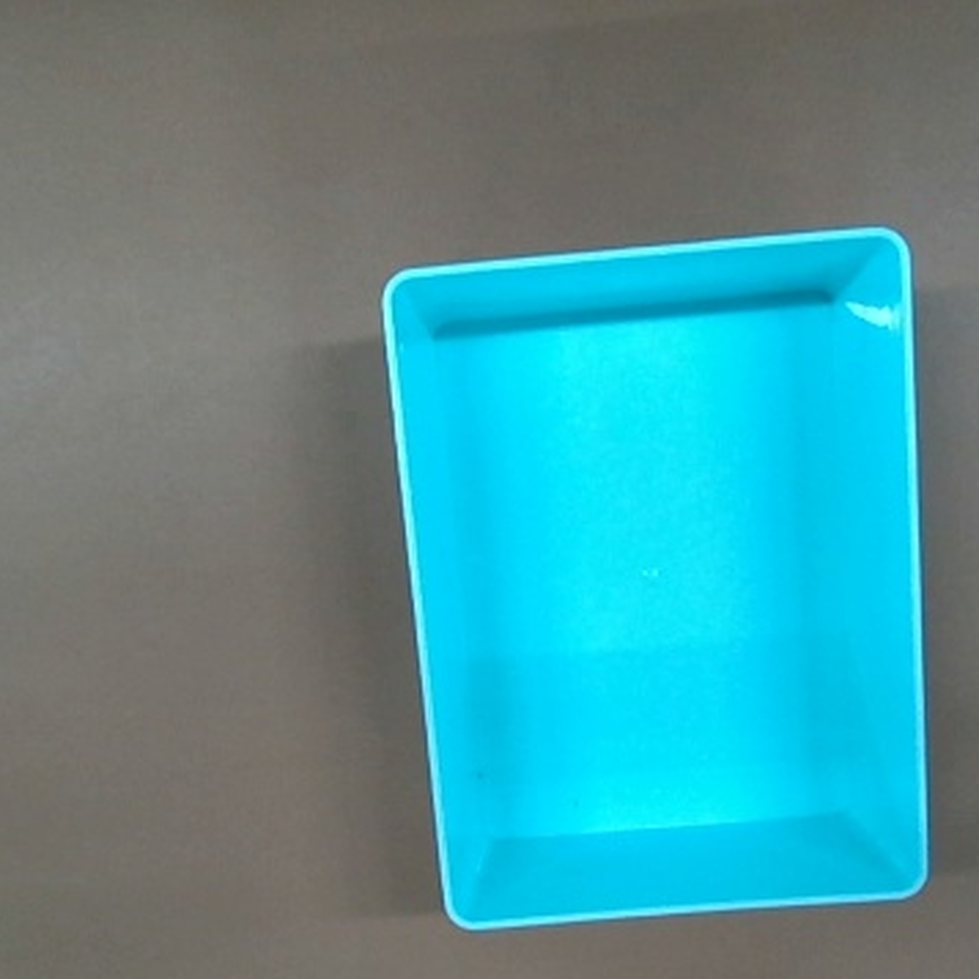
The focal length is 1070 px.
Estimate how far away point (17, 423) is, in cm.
60.8
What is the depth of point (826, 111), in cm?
57.5
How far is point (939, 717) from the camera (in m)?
0.624
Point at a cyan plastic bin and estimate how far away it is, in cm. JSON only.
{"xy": [656, 440], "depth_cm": 60.3}
